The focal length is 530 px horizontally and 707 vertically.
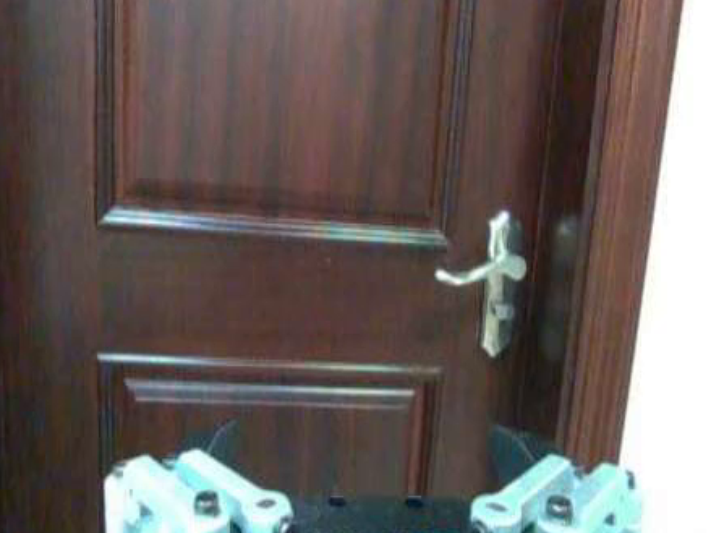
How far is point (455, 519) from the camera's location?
0.434ft

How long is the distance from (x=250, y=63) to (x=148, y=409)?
1.123 ft

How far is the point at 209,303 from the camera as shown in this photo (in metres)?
0.640

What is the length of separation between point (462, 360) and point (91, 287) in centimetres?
46.9

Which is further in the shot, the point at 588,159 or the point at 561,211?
the point at 561,211

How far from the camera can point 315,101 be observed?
2.053ft

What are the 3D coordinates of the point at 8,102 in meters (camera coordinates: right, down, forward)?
(-0.391, -0.138, 0.572)

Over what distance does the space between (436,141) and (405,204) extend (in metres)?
0.069

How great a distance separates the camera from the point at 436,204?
664 millimetres

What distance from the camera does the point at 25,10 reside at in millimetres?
562

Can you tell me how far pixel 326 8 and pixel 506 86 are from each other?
9.16 inches

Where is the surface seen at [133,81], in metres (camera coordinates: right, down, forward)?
(-0.257, -0.160, 0.594)

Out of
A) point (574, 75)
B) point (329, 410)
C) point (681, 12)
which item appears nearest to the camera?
point (681, 12)

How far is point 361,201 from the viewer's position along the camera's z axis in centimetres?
65.0

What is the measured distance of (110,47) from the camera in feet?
1.919

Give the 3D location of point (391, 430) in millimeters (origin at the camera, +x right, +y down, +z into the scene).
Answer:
(46, 162, 697)

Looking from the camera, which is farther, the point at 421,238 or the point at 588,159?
the point at 421,238

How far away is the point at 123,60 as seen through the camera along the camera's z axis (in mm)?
589

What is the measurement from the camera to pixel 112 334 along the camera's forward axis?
0.627 meters

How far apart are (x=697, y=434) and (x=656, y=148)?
0.284 metres

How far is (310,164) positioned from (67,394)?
36.5 centimetres

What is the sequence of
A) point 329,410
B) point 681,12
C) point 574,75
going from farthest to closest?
1. point 329,410
2. point 574,75
3. point 681,12

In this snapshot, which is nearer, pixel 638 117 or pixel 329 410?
pixel 638 117
